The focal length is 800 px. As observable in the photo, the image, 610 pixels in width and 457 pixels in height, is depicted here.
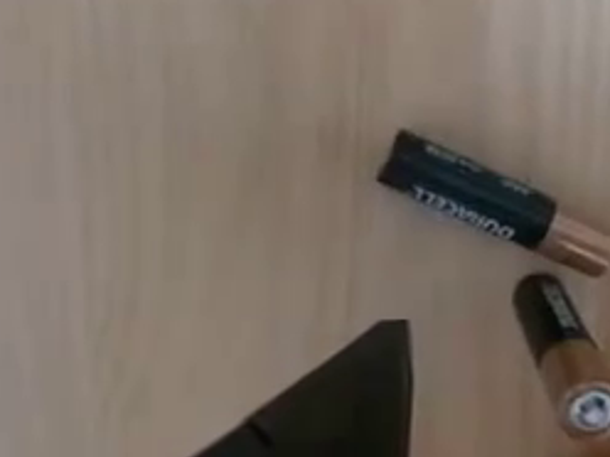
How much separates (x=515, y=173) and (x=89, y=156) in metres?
0.07

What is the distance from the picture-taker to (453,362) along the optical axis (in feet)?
0.46

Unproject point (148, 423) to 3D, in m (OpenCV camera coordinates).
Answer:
(-0.026, 0.034, 0.149)

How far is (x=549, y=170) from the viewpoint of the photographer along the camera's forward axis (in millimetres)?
128

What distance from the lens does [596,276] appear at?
12.7cm

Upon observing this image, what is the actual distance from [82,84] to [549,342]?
0.08 m

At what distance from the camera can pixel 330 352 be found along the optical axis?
142 mm

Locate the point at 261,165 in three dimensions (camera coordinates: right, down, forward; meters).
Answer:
(-0.006, -0.010, 0.134)

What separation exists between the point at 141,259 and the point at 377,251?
0.04 m

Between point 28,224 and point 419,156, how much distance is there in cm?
6.5

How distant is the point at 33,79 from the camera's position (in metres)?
0.14

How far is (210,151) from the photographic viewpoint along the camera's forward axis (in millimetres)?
134

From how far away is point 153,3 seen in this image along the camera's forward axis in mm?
129

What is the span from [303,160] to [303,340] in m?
0.03

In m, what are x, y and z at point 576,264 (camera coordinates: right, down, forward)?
(0.045, 0.006, 0.127)

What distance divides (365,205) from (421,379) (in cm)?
3.3

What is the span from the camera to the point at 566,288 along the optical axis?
0.13 meters

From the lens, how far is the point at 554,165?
128 millimetres
